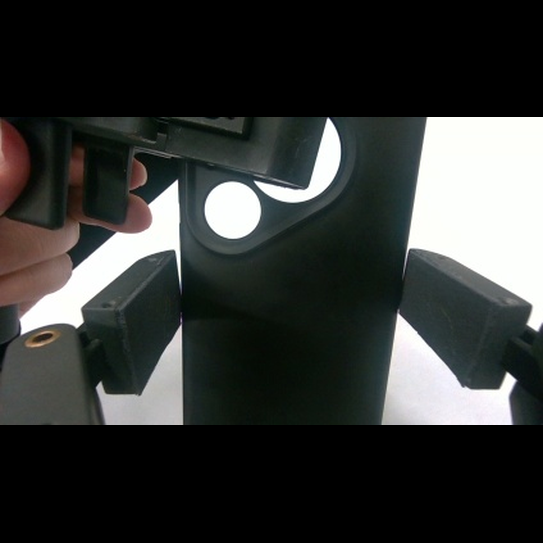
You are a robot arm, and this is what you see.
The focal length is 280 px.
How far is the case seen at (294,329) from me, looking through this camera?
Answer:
~0.086 meters
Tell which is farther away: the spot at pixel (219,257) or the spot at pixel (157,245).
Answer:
The spot at pixel (157,245)
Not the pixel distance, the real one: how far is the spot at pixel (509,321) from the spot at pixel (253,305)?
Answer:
~0.063 meters
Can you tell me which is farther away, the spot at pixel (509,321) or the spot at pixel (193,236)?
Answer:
The spot at pixel (193,236)
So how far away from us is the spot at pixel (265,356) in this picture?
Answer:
~0.087 meters
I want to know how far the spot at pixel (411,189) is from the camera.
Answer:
~0.086 meters
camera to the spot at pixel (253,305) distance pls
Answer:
~0.086 meters
